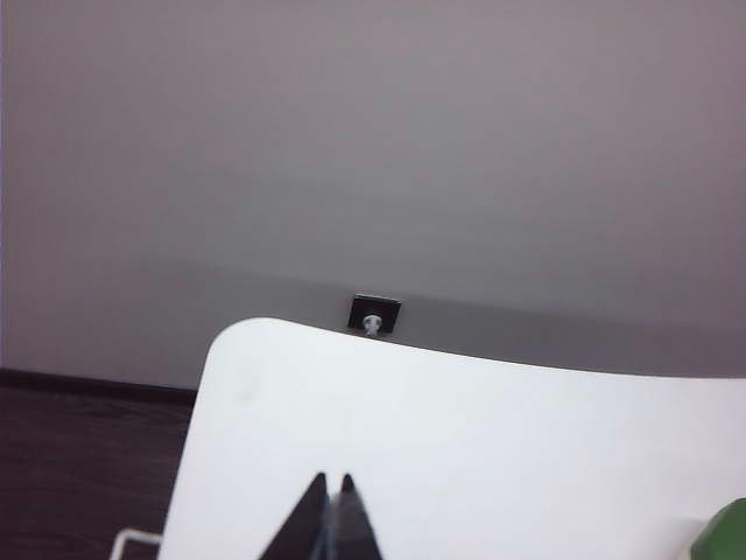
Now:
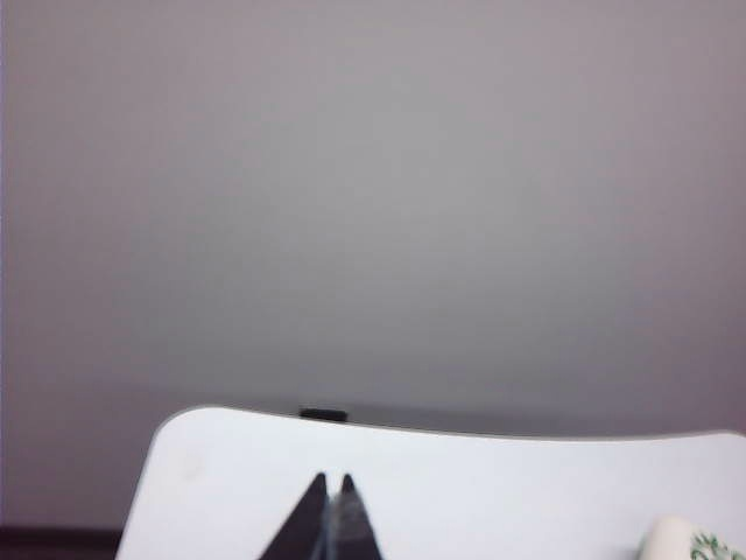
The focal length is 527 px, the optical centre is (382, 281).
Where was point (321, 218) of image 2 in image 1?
[386, 96]
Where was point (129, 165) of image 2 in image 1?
[170, 22]
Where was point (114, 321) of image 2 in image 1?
[164, 198]
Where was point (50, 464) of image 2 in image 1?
[113, 328]
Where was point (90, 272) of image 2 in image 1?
[136, 145]
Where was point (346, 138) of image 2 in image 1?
out of view
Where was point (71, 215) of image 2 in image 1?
[111, 80]
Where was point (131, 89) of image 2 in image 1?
out of view
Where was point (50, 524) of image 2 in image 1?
[117, 378]
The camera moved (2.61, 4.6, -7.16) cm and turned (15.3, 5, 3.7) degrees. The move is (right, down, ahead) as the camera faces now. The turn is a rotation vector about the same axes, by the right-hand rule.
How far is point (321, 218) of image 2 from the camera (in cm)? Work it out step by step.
Same point in image 1: (386, 96)
Lens distortion: small
Corrected for the turn = (386, 96) rotated by (-15.3, -5, -3.7) degrees = (334, 245)
Parallax in y = 245 - 218 = 27 px
Pixels from centre = 245 - 281 = -36 px
Depth = (focal length × move down - pixels from centre × move ahead) / parallax = (527 × 4.6 - (-36) × (-7.16)) / 27 = (2424.2 - 257.76) / 27 = 2166.44 / 27 = 80.2 cm
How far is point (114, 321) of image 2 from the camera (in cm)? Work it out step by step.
Same point in image 1: (164, 198)
Lens distortion: small
Corrected for the turn = (164, 198) rotated by (-15.3, -5, -3.7) degrees = (108, 356)
Parallax in y = 356 - 321 = 35 px
Pixels from centre = 356 - 281 = 75 px
Depth = (focal length × move down - pixels from centre × move ahead) / parallax = (527 × 4.6 - 75 × (-7.16)) / 35 = (2424.2 - (-537)) / 35 = 2961.2 / 35 = 84.6 cm
